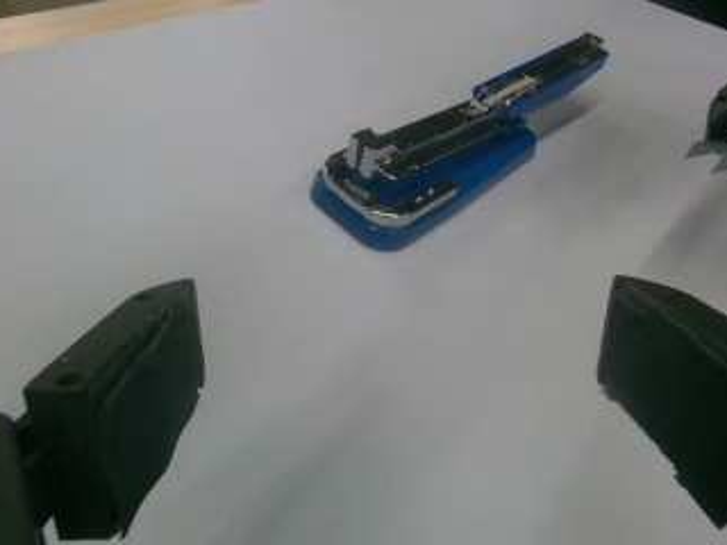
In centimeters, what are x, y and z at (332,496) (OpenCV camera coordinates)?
(-0.9, 6.9, 15.0)

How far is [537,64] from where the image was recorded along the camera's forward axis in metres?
0.29

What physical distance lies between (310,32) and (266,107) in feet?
0.36

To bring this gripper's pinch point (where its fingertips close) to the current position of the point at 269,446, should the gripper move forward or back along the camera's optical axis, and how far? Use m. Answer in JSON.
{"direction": "forward", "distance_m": 0.044}

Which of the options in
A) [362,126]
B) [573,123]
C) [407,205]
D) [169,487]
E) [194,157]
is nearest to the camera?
[169,487]

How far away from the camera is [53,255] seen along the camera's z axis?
19.7 cm

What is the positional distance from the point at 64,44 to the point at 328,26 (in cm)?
18.1

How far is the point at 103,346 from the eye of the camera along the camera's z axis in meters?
0.07

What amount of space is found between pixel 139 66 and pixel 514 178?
23.5 centimetres

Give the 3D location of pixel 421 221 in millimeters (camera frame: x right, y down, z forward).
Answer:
(26, -23, 225)

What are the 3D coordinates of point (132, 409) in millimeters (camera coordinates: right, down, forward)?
(-33, 19, 69)

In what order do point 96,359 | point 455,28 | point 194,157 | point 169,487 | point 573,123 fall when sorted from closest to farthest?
point 96,359 < point 169,487 < point 194,157 < point 573,123 < point 455,28

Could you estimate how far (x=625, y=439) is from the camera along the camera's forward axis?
0.18m

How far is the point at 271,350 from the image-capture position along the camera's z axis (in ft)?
0.59

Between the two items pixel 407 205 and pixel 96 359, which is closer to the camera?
pixel 96 359

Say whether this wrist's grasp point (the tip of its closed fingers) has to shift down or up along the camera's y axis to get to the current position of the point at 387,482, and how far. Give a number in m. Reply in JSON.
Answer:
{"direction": "down", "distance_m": 0.059}

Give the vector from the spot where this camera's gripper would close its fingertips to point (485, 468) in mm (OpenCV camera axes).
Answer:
(33, 57, 49)

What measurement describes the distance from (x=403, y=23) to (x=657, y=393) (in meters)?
0.38

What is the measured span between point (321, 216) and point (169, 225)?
0.07 m

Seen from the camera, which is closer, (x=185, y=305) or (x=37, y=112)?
(x=185, y=305)

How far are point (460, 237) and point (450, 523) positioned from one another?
128 mm

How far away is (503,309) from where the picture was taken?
0.21 m

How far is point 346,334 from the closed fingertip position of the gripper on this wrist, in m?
0.08

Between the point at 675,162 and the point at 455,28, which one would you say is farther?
the point at 455,28

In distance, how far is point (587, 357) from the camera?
19.8 cm

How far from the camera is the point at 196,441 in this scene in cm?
15.6

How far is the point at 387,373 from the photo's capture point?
181 millimetres
